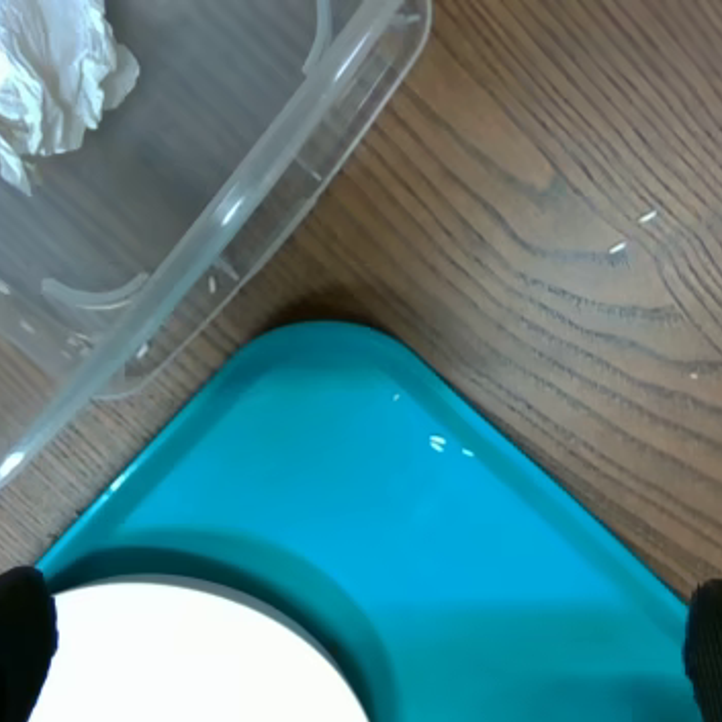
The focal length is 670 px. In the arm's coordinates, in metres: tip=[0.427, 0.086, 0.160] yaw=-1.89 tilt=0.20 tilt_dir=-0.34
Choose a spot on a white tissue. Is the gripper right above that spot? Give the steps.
White tissue: at (17, 68)
Going straight down, the gripper lands at: (370, 352)
Gap right in the picture ≈ -0.102 m
Gap up in the picture ≈ 0.093 m
Picture right, in the arm's axes = (cos(yaw), sin(yaw)) = (cos(-1.89), sin(-1.89)) = (-0.314, -0.949)
Picture up, in the arm's axes = (-sin(yaw), cos(yaw)) = (0.949, -0.314)
Move = gap right × picture right + gap up × picture up = -0.102 × (-0.314, -0.949) + 0.093 × (0.949, -0.314) = (0.120, 0.068) m
Goal = tip + move = (0.427, 0.086) + (0.120, 0.068) = (0.547, 0.154) m
Length of the move = √(0.120² + 0.068²) = 0.138 m
Lined up (within 0.02 m)? 0.138 ≥ 0.02, so no
